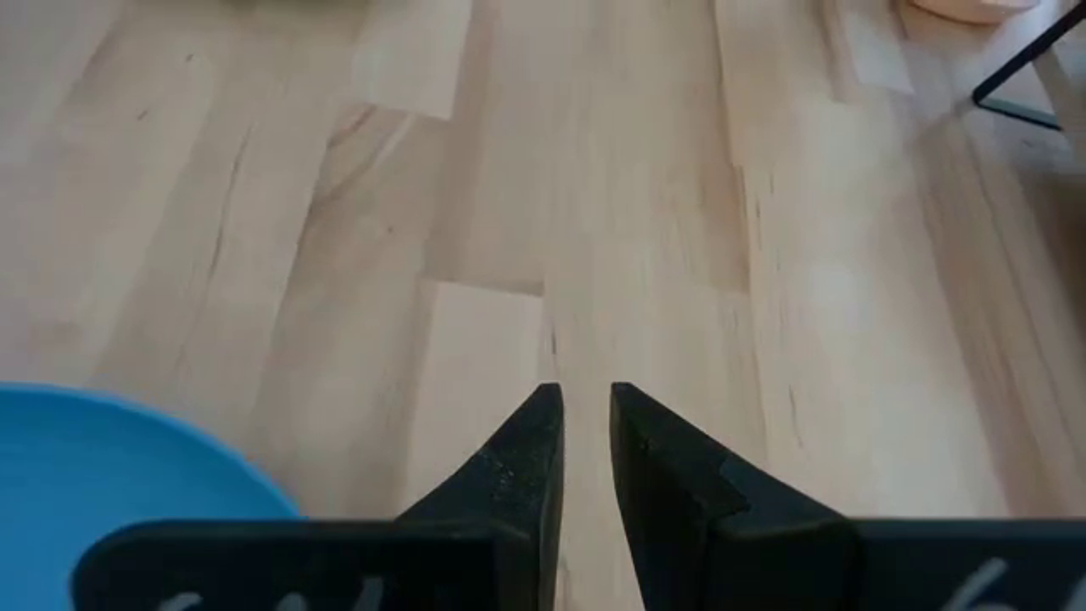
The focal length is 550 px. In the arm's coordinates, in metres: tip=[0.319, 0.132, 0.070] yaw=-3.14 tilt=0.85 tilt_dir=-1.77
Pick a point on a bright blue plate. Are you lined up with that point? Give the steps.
Bright blue plate: at (107, 465)
Spot straight below the gripper: (515, 476)
Error right in the image ~ -0.113 m
Error up in the image ~ -0.005 m
Image right, in the arm's axes = (cos(yaw), sin(yaw)) = (cos(-3.14), sin(-3.14)) = (-1.000, -0.002)
Image up, in the arm's axes = (-sin(yaw), cos(yaw)) = (0.002, -1.000)
Move = error right * image right + error up * image up = -0.113 * (-1.000, -0.002) + (-0.005) * (0.002, -1.000) = (0.113, 0.005) m
Target = tip + move = (0.319, 0.132) + (0.113, 0.005) = (0.432, 0.137) m
Length of the move = sqrt(0.113**2 + 0.005**2) = 0.113 m
Lined up (within 0.02 m)? 0.113 >= 0.02, so no
